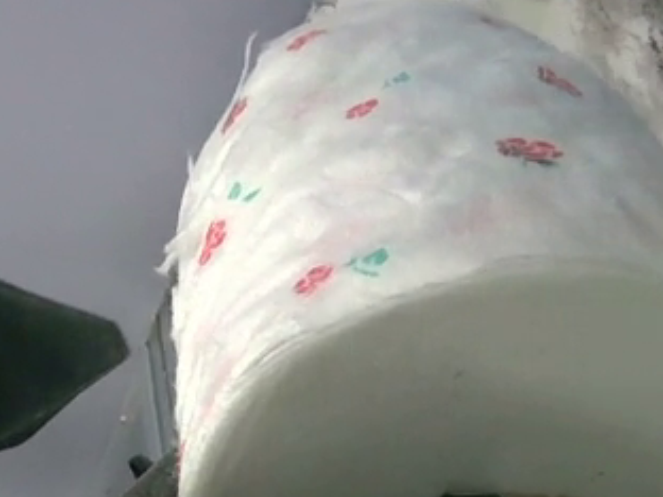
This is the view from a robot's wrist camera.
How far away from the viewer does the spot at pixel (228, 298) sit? Roughly 0.113 m
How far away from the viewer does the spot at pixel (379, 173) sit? Roughly 0.114 m
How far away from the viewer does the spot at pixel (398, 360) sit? Roughly 0.092 m
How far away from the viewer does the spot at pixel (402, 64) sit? Roughly 0.144 m
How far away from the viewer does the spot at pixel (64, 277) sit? Roughly 0.624 m
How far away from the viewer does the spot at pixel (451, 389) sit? Roughly 0.095 m
